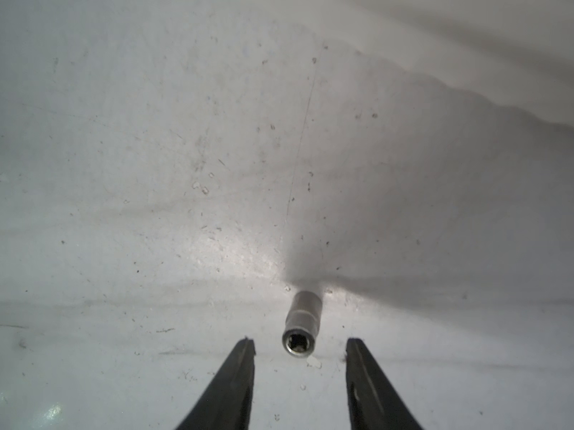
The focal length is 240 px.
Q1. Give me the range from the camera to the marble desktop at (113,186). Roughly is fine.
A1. around 5 in

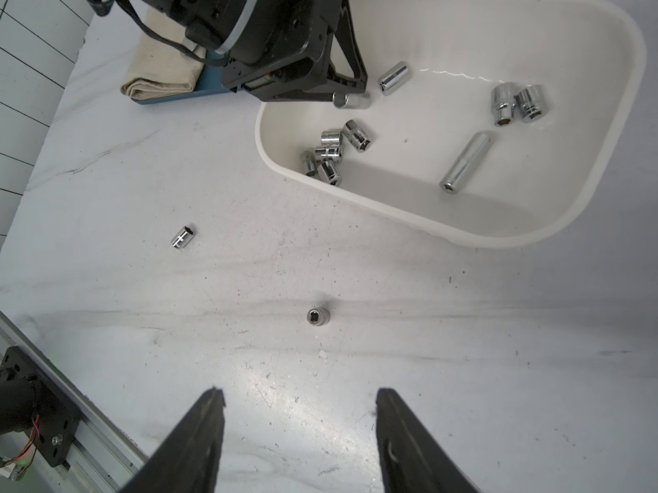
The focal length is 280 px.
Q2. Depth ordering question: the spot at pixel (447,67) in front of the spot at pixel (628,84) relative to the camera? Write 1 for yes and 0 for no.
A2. 0

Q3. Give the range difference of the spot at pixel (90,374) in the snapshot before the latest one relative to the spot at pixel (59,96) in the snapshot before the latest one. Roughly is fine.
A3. around 2 in

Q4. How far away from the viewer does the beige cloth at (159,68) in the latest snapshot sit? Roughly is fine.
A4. around 15 in

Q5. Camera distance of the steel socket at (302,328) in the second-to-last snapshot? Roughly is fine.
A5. around 4 in

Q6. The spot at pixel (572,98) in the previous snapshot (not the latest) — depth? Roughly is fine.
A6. around 3 in

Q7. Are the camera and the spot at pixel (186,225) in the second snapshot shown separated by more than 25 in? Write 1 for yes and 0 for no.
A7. 0

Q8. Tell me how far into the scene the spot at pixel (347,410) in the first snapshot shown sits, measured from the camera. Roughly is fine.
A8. around 5 in

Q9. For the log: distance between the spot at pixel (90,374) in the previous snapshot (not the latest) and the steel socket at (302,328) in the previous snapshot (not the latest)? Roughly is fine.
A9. around 7 in

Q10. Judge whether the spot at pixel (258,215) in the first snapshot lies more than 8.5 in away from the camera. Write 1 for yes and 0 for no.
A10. 0

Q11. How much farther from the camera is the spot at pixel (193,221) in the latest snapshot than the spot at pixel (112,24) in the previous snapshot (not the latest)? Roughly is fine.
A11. 9 in

